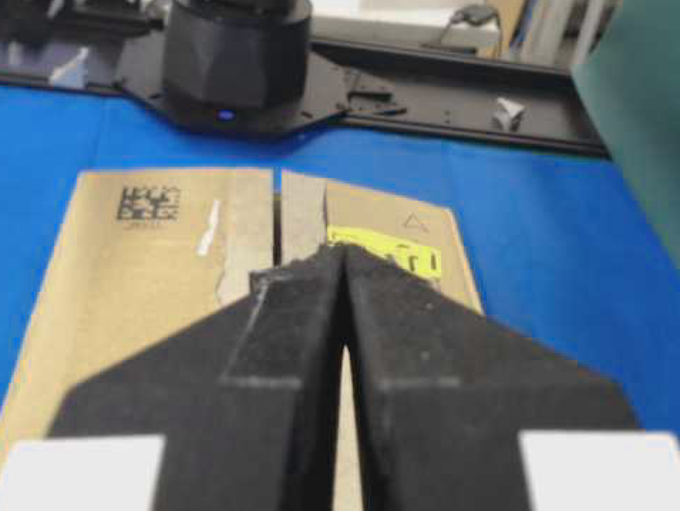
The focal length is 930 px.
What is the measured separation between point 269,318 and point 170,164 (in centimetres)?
62.3

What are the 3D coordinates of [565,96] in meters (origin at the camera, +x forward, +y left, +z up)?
(0.981, -0.240, 0.170)

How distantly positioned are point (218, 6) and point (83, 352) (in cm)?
42.6

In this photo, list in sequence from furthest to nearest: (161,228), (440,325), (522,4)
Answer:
(522,4) → (161,228) → (440,325)

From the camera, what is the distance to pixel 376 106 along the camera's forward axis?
0.88 m

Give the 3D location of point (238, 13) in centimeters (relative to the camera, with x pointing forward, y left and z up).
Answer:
(73.4, 8.1, 19.3)

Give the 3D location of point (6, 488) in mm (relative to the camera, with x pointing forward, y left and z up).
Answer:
(80, 29, -20)

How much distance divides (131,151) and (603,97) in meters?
0.46

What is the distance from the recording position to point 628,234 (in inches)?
30.03

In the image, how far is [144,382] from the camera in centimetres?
9.9

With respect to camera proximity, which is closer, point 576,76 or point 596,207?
point 596,207

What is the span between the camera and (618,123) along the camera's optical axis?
0.86 m

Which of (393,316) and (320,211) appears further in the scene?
(320,211)

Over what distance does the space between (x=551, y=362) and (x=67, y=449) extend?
0.05 m

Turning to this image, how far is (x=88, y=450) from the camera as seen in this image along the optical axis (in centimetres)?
8.4

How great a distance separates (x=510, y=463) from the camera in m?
0.08

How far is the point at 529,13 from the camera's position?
2.96 m

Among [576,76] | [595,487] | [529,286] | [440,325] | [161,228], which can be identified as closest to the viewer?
[595,487]

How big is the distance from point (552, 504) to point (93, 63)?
0.82 meters

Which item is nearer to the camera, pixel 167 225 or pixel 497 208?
pixel 167 225

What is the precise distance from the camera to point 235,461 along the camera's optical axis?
8.3cm

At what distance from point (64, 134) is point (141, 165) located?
7.3 centimetres

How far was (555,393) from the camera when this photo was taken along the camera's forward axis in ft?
0.31
